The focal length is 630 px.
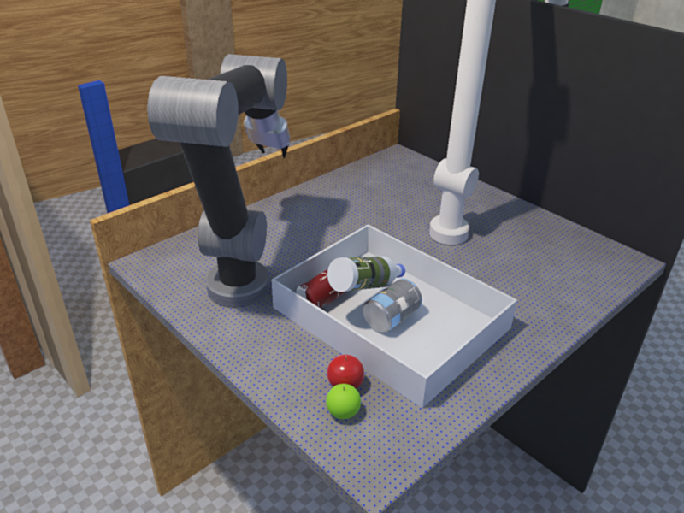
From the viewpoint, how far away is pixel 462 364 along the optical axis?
3.919 ft

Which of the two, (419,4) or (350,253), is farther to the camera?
(419,4)

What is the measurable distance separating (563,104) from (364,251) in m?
0.605

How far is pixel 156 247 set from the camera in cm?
153.3

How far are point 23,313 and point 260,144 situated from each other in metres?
1.302

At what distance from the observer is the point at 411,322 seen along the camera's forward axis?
4.324ft

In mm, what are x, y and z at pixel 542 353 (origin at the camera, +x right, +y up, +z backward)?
(396, -192, -1253)

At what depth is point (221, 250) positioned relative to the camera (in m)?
1.292

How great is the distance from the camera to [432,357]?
1235mm

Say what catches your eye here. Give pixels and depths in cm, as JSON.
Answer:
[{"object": "bottle", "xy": [363, 273], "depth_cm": 123.3}, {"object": "can", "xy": [392, 305], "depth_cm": 125.8}]

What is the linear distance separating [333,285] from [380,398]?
23.8cm

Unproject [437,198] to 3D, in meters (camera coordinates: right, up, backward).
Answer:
(0.262, 0.159, -1.746)

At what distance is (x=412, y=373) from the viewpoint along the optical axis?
3.645 ft

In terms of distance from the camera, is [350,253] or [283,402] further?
[350,253]

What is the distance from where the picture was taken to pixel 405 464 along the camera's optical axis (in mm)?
1036

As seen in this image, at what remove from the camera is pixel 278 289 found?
4.299ft

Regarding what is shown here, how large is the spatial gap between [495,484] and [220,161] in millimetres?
1480

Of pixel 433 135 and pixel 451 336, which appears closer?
pixel 451 336
